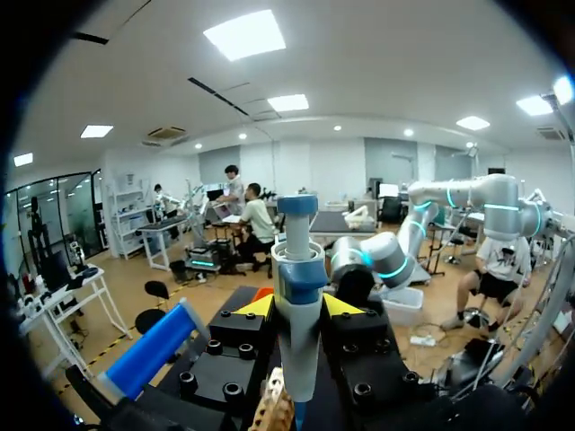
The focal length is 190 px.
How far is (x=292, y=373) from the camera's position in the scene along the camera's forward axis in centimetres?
8.9

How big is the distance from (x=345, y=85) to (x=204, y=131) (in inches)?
126.90

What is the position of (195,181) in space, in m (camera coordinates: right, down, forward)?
(-3.474, -1.471, 5.762)

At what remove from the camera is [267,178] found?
5475mm

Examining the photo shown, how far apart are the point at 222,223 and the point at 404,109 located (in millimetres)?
3685

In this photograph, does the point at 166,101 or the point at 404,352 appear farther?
the point at 166,101

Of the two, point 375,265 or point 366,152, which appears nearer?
point 375,265

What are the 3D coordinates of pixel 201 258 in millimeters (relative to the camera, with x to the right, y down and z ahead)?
(-1402, 492, 2535)

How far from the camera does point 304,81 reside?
2012 millimetres

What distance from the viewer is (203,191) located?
10.671 feet

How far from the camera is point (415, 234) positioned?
0.582m

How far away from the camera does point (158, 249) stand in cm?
333.7

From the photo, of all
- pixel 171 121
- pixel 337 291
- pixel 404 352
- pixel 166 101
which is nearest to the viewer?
pixel 337 291

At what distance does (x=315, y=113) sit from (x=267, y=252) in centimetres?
283.7

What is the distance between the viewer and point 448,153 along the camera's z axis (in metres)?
4.272

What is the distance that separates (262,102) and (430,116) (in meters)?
3.217

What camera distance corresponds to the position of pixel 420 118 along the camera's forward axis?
2.858 metres

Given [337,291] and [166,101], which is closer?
[337,291]

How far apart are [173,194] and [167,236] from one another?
5.867 feet

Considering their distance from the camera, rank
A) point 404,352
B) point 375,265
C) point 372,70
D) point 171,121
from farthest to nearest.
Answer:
point 171,121 → point 372,70 → point 404,352 → point 375,265

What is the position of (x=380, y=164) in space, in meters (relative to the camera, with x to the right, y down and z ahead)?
(2.380, -1.714, 4.895)

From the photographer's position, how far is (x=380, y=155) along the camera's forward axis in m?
4.842

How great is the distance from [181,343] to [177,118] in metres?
3.596
